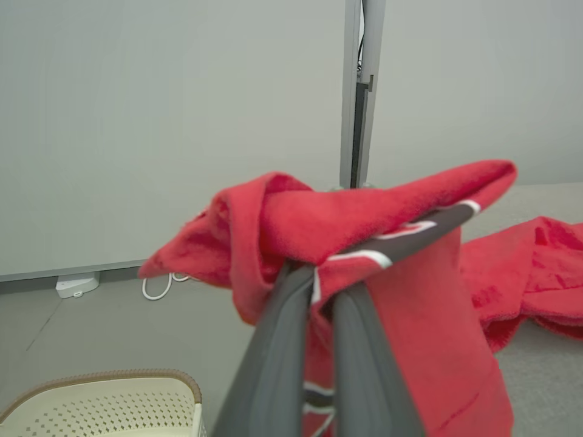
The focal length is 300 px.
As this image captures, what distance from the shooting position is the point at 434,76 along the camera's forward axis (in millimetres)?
612

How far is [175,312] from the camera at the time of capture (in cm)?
76.0

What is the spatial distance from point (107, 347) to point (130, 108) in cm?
51.5

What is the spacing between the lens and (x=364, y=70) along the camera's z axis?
603 mm

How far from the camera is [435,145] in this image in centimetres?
70.6

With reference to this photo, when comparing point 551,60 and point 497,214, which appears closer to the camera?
point 497,214

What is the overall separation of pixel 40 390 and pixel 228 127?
53.7 cm

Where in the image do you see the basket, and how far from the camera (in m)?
(118,403), 0.490 m

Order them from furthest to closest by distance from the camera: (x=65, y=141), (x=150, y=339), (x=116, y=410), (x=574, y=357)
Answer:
(x=150, y=339), (x=65, y=141), (x=116, y=410), (x=574, y=357)

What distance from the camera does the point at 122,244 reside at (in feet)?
2.535

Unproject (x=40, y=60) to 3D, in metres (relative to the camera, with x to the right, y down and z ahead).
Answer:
(-0.446, -0.281, 0.545)

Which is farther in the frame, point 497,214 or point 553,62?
point 553,62

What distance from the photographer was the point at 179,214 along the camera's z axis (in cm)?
74.3

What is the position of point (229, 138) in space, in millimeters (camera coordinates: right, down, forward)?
(-132, -174, 653)

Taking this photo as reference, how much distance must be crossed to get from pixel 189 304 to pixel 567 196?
825 millimetres

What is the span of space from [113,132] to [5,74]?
19.4 cm

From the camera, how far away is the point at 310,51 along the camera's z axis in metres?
0.574

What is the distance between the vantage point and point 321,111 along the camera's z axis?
0.641 metres
